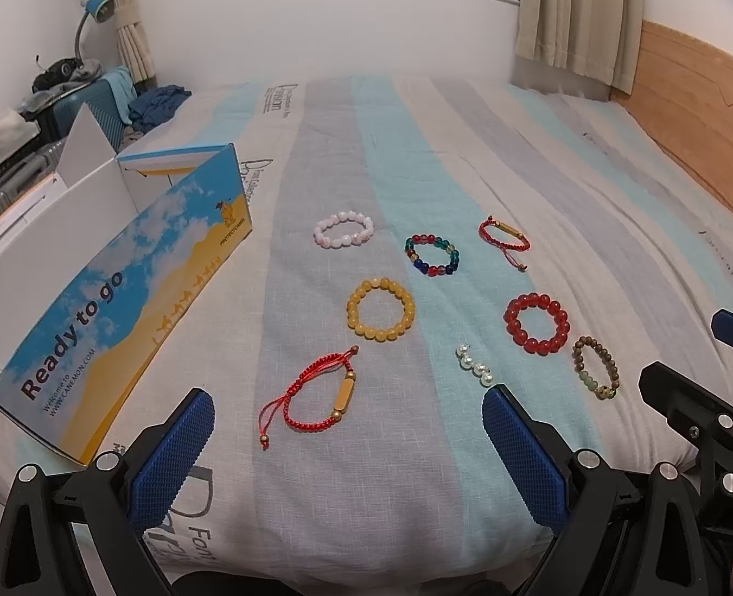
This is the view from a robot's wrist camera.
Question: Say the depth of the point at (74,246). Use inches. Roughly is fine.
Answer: 13 inches

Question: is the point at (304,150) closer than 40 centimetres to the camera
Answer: No

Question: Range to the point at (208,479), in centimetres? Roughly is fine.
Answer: 20 centimetres

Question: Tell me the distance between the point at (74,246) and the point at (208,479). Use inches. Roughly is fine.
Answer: 15 inches

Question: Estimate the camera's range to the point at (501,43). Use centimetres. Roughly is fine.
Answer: 97 centimetres

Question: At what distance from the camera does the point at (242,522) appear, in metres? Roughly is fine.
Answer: 0.18 metres

